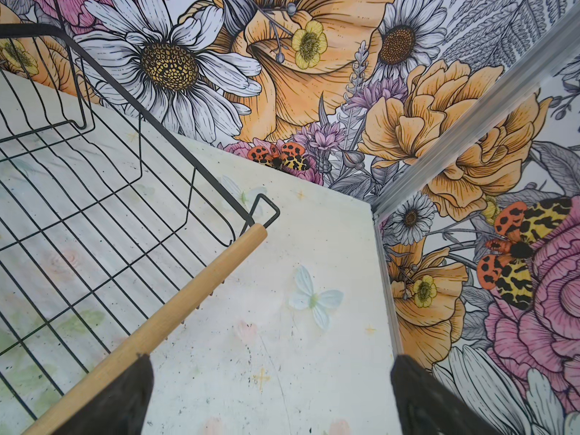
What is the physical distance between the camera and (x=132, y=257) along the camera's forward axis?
1.182 ft

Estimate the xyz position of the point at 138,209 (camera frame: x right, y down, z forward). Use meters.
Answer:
(-0.264, -0.012, 0.405)

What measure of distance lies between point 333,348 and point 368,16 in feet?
1.65

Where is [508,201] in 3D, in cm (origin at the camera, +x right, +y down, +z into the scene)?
(35.5, -2.4, 42.8)

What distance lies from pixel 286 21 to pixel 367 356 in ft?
1.78

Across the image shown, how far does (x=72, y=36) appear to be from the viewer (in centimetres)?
41.4

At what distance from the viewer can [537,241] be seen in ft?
1.23

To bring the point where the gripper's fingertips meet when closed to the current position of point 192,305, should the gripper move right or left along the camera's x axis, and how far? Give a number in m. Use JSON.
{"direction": "left", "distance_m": 0.069}

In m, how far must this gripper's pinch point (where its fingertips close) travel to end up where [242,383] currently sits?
0.30

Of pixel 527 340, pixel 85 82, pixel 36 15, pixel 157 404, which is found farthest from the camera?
pixel 85 82

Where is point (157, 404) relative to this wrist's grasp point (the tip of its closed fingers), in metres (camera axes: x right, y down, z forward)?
(-0.160, 0.166, 0.194)

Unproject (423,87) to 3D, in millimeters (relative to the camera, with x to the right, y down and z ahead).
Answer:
(242, -220, 476)

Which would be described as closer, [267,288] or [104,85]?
[267,288]

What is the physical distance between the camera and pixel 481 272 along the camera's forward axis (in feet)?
1.42

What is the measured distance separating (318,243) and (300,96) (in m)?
0.28

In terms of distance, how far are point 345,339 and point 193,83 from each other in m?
0.53

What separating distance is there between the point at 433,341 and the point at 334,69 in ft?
1.66

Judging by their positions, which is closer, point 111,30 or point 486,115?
point 111,30

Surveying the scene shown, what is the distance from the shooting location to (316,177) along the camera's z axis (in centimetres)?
64.8

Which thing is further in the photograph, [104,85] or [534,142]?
[104,85]

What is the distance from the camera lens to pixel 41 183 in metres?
0.36

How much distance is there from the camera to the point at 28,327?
272 millimetres

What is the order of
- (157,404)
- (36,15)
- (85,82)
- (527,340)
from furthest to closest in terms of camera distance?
(85,82) → (36,15) → (527,340) → (157,404)

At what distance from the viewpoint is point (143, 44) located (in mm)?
423

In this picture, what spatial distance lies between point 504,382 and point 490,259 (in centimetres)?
17.1

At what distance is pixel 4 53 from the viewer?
17.09 inches

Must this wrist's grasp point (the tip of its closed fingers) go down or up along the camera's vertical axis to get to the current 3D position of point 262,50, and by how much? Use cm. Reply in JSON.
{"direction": "up", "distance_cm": 32.2}
